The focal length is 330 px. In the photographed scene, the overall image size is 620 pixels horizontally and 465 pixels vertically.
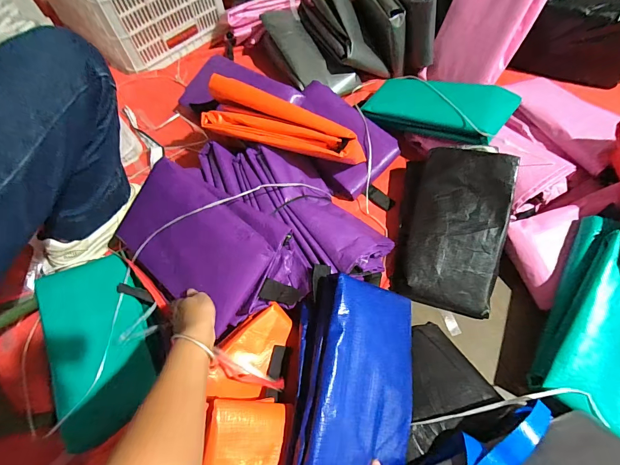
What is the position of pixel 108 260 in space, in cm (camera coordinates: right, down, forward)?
(-39.1, 5.4, 63.6)

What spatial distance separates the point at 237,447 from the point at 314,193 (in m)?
0.439

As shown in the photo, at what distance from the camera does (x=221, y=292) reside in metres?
0.522

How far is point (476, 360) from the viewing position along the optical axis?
0.578m

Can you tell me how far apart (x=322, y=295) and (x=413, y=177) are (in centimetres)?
35.5

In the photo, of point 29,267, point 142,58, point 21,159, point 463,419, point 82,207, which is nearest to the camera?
point 21,159

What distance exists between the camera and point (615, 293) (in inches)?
20.96

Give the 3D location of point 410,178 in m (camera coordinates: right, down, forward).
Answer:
(0.219, -0.117, 0.710)

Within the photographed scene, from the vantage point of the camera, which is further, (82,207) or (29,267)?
(29,267)

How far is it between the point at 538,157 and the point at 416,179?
239 millimetres

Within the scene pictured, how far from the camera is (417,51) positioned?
0.876 meters

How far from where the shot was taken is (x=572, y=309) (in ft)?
1.790

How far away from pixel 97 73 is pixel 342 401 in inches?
22.08

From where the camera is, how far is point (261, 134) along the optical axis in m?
0.629

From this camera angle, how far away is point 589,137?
674mm

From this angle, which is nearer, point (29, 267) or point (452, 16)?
point (29, 267)

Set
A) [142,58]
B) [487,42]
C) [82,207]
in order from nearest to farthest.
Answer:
[82,207] → [487,42] → [142,58]

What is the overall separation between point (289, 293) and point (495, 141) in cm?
51.4

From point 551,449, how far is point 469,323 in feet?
0.718

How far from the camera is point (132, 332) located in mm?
540

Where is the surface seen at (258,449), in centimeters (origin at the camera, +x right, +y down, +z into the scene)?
(-6.6, 28.1, 42.4)

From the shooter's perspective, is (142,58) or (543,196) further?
(142,58)

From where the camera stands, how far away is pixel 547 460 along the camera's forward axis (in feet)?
1.355
